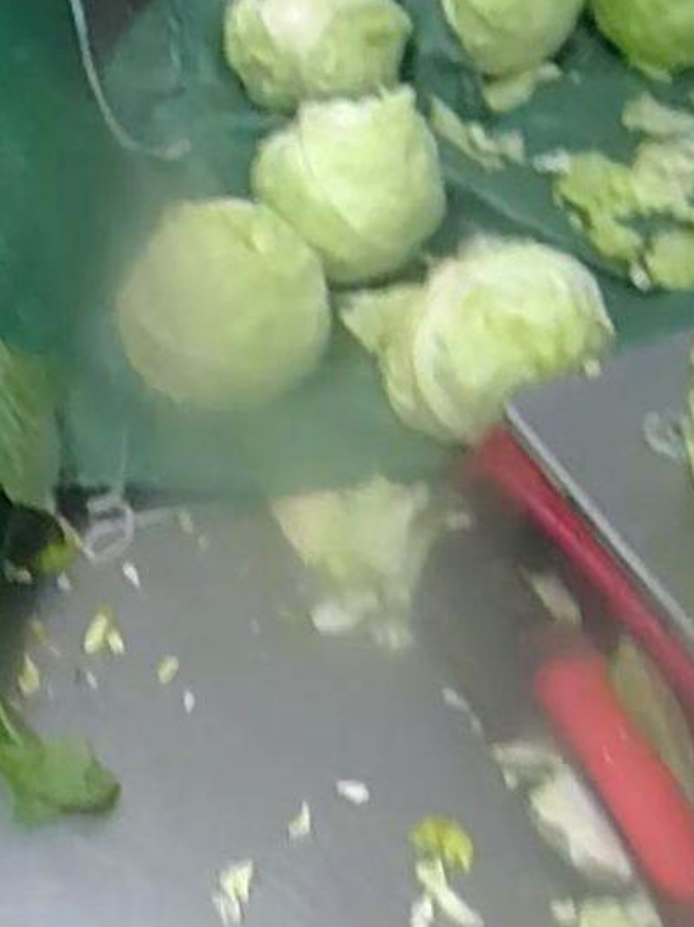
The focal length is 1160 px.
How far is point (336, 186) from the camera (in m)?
0.678
